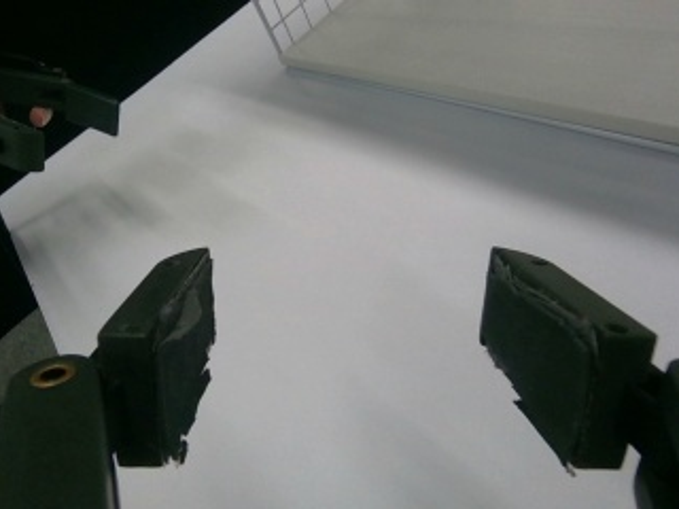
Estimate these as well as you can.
Operator: Can you tell how far pixel (45, 281) is from the camera? Tell me briefly.
Robot: Estimated at 34.5 centimeters.
Operator: how far pixel (610, 204) from pixel (45, 281)
Answer in a sentence.
Robot: It comes to 37.9 centimeters.
Operator: When you look at this photo, can you tell me which of the two, pixel (217, 194) or pixel (667, 474), is positioned farther away from the camera that took it? Answer in a sentence.
Robot: Pixel (217, 194) lies farther out.
Operator: Estimate how far from the lens pixel (393, 62) is. Tell me briefly.
Robot: Somewhere near 32.9 centimeters.
Operator: How much distance separates the camera from pixel (340, 134)? Tell me briefly.
Robot: Maybe 32.5 centimeters.
